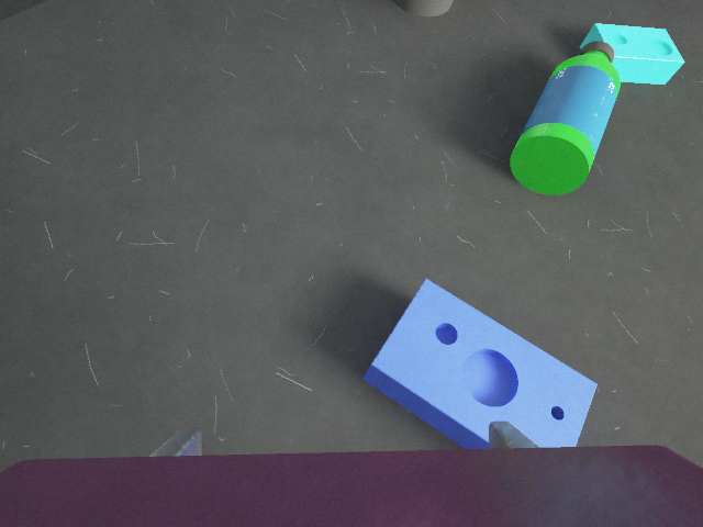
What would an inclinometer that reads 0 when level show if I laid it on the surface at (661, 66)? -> 89 degrees
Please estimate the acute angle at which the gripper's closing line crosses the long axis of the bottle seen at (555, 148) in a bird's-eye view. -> 60 degrees
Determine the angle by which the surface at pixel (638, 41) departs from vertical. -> 90 degrees
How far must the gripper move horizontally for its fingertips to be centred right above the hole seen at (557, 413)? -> 12.6 centimetres
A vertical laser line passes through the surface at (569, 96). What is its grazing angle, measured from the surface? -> 66 degrees
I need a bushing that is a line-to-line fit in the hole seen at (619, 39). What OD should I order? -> 1.5 centimetres
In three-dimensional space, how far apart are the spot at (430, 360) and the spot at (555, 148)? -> 18.4 centimetres
